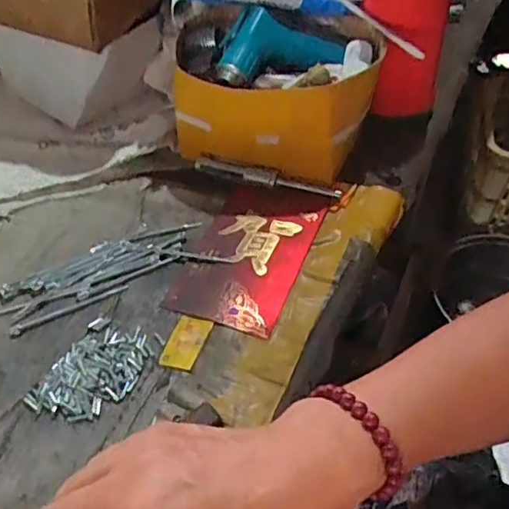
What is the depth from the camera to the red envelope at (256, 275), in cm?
46.9
